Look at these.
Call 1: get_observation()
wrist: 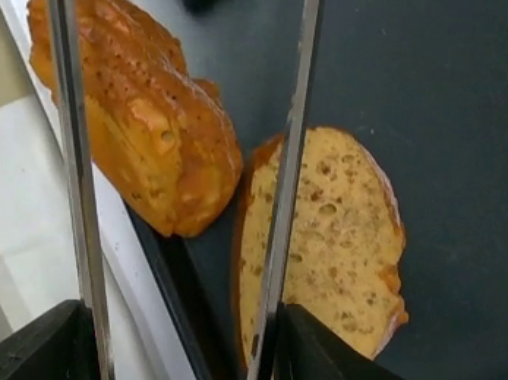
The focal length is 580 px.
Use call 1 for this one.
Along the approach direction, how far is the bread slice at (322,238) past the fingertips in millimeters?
70
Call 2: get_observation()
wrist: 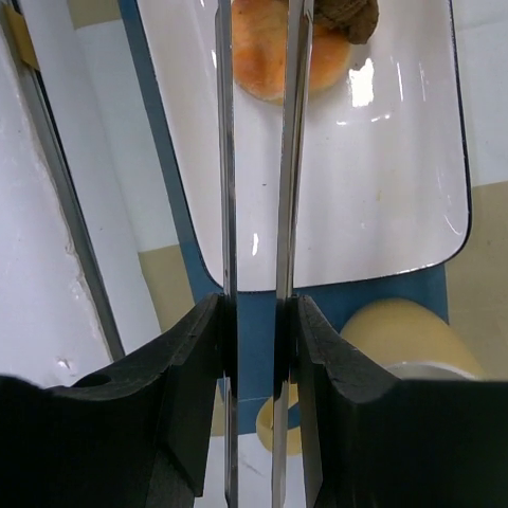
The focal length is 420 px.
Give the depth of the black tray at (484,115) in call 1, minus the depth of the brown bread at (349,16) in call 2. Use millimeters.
62
